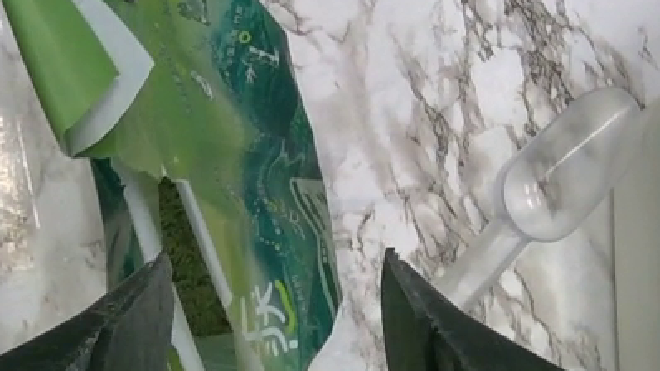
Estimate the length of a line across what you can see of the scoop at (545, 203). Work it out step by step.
Real span: about 6.1 cm
Opposite edges: (506, 164), (573, 231)
Span in the image = sqrt((573 - 506)^2 + (231 - 164)^2) = 95 px
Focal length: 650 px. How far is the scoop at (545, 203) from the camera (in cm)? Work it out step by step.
Distance = focal length * real span / span in the image = 650 * 6.1 / 95 = 41.7 cm
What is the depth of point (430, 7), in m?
0.462
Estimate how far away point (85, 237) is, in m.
0.400
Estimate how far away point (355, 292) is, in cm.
42.2
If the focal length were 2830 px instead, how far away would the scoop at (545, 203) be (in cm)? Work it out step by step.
Distance = focal length * real span / span in the image = 2830 * 6.1 / 95 = 181.7 cm
